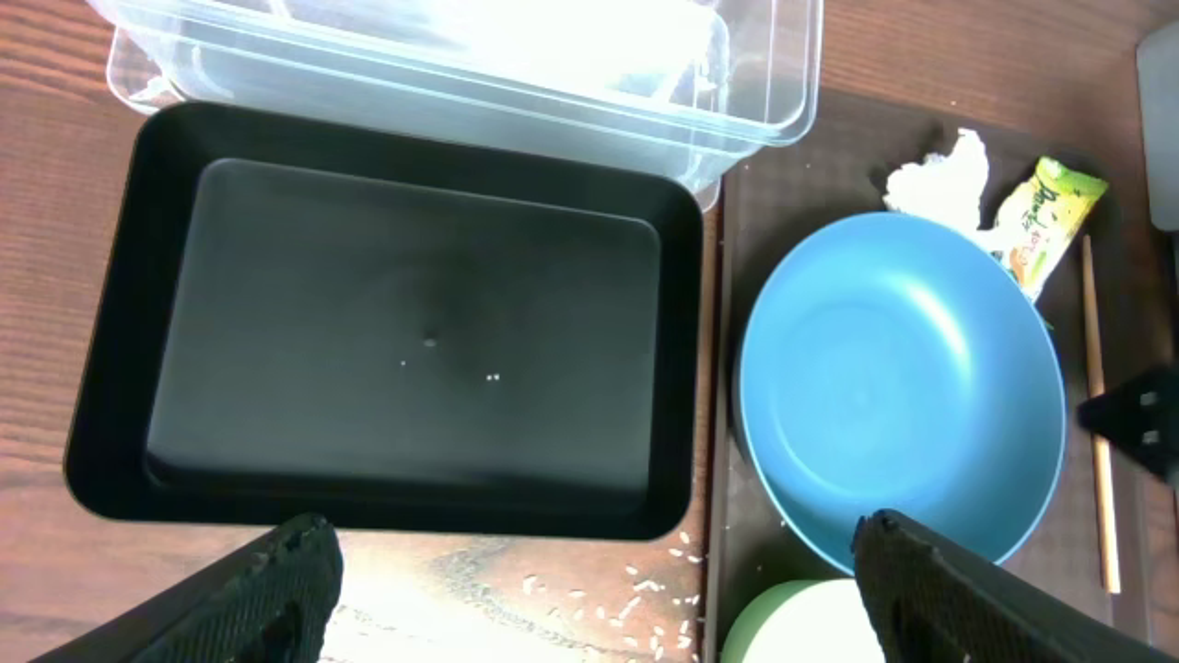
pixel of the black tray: (111, 371)
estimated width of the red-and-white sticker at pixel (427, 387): No red-and-white sticker in view.
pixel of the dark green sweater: No dark green sweater visible.
